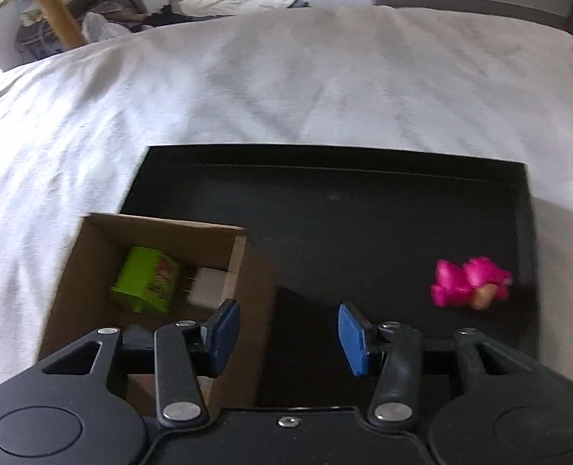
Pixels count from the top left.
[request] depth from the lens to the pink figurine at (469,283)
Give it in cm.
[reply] About 25.4 centimetres
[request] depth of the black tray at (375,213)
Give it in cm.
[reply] About 32.6 centimetres
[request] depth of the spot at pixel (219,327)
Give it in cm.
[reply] About 10.4 centimetres
